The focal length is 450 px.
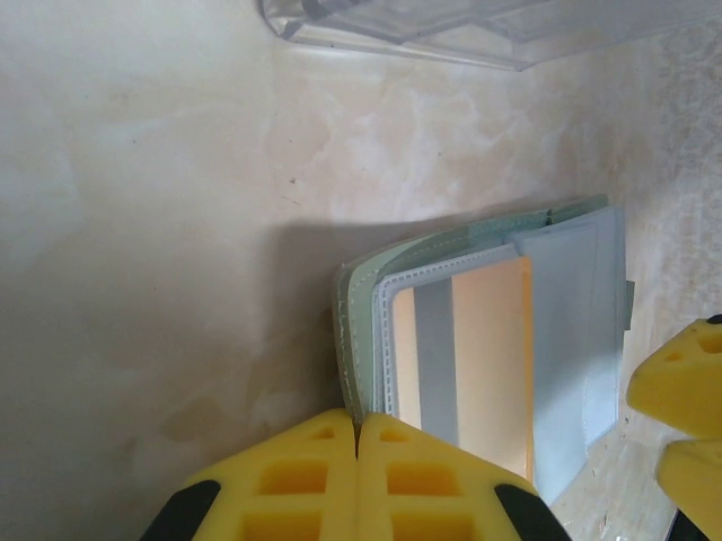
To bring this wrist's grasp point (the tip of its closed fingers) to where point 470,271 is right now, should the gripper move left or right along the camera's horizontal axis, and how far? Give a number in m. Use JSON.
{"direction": "right", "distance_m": 0.028}

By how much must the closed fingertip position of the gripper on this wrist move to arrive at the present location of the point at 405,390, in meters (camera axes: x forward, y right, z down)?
(0.001, 0.010, -0.009)

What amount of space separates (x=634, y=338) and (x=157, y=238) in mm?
260

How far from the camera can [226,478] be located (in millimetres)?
64

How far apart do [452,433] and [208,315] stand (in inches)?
2.58

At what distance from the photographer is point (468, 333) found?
10.9cm

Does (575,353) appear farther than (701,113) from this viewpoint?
No

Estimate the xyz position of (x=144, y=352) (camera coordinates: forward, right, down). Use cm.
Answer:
(7.1, -3.4, 1.3)

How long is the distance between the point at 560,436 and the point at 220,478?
12.6 centimetres

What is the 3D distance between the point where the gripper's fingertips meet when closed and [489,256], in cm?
5.4

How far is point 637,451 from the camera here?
265 mm

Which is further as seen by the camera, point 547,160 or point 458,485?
point 547,160

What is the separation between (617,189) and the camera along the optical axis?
0.211m

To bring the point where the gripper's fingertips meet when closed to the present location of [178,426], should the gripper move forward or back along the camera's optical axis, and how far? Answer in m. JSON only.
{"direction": "back", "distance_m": 0.018}

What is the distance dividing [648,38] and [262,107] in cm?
24.1

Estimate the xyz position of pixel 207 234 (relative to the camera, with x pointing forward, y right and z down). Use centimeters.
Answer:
(7.7, -2.5, -0.7)

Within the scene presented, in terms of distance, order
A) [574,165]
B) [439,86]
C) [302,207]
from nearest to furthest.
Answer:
[302,207], [439,86], [574,165]

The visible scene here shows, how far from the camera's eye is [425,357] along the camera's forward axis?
0.099 m

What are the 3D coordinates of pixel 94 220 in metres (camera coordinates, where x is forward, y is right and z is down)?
(0.065, -0.038, -0.008)

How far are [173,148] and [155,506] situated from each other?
60 mm

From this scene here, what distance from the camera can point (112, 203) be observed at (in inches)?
2.62

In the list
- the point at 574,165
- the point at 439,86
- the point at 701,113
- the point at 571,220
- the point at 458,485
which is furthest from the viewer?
the point at 701,113

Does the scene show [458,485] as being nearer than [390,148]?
Yes

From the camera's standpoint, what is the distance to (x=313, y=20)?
8.8cm

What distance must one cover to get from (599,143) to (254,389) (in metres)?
0.183

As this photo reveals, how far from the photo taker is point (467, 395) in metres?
0.110

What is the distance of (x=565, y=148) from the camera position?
17.0 centimetres
